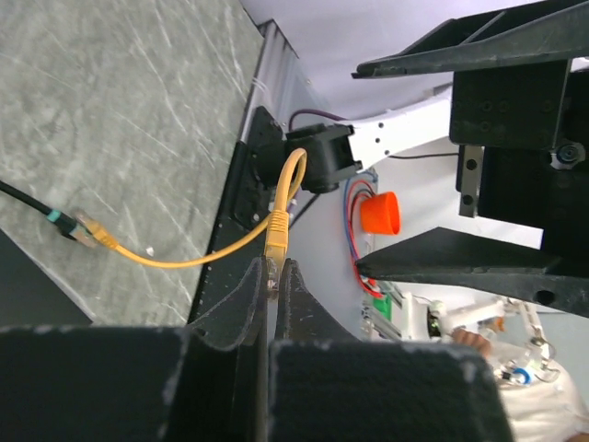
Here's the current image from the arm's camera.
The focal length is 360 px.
Not the pixel distance, the real one: how far is the point at <315, 251> from the point at <502, 242>?
0.508m
From where this photo was taken, how far away is the point at <215, 103>?
0.485m
Compare the depth of the point at <55, 55> and the point at <197, 215>; which is closer to the camera?
The point at <55, 55>
I need the actual distance from the point at <197, 215> to the point at <249, 133>, not the on-screen one.
0.165m
Give me the depth of the point at <555, 100>.
0.154m
the depth at the point at <502, 242>?
0.176m
Along the viewing direction, how far away is the point at <249, 133>?
0.530m
depth of the point at <315, 251>
0.678m
